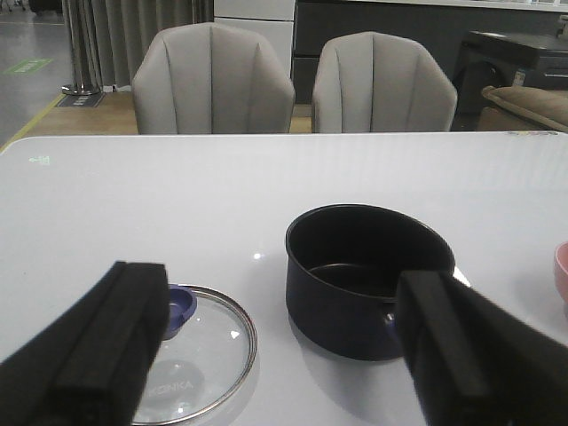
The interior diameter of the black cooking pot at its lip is 15.5 cm.
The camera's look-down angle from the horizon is 30°.
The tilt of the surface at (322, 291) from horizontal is 84°.
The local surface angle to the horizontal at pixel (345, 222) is 85°.
